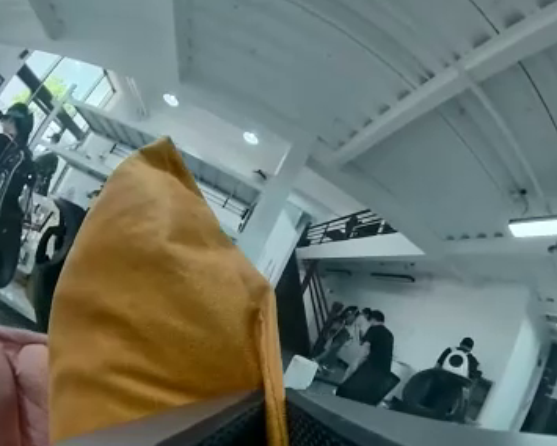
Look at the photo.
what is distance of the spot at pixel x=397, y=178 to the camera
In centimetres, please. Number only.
253
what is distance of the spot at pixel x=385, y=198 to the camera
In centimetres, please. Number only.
278
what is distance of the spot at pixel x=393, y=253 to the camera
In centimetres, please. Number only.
380
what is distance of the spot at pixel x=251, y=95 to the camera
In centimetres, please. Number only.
241
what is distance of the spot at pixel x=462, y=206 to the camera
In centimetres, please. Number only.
230
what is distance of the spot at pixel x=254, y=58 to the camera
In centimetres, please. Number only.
196
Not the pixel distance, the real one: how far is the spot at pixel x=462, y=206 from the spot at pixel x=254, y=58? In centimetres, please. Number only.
254
